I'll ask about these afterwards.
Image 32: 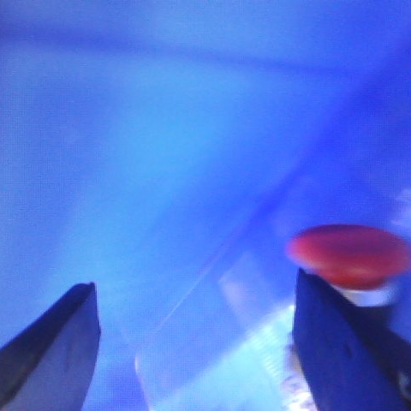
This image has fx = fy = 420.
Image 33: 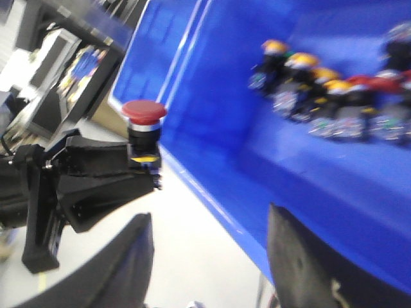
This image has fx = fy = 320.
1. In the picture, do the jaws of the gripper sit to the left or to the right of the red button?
right
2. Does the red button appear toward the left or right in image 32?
right
